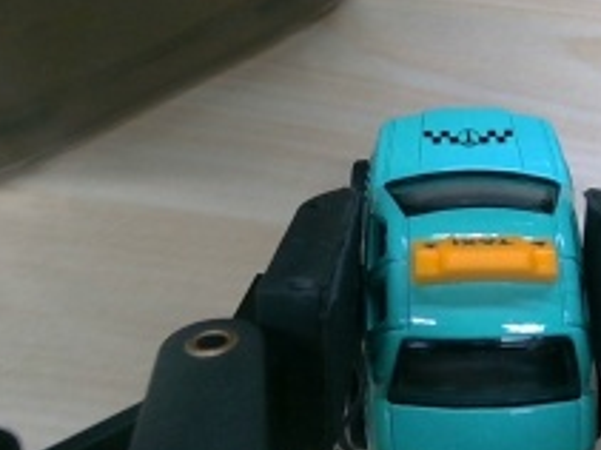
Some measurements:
Operator: What's the depth of the turquoise toy taxi near (474, 294) in this frame?
Robot: approx. 0.080m
Operator: What's the depth of pixel (323, 69) in this frame?
Robot: approx. 0.161m
Operator: What's the depth of pixel (41, 337) in this frame?
Robot: approx. 0.139m
Operator: What's the depth of pixel (115, 260) in this frame?
Robot: approx. 0.144m
